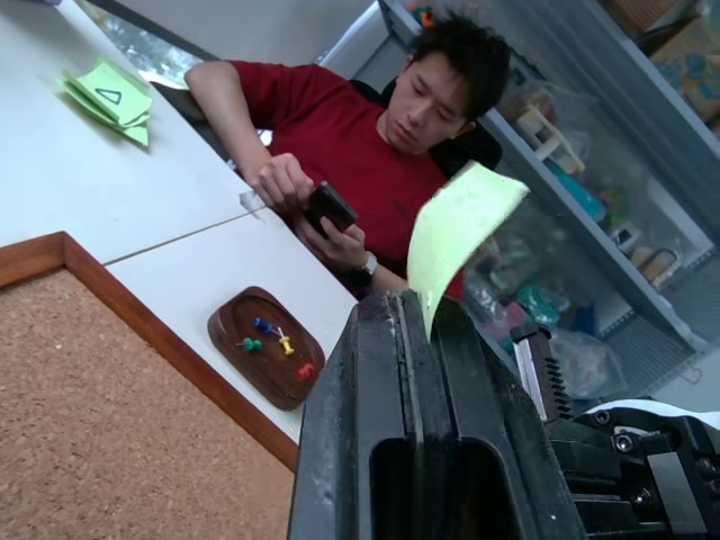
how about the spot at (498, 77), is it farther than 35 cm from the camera yes
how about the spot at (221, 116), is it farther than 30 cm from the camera yes
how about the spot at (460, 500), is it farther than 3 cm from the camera yes
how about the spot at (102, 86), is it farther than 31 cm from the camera yes
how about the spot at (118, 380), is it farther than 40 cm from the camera no
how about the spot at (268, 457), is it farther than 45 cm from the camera no
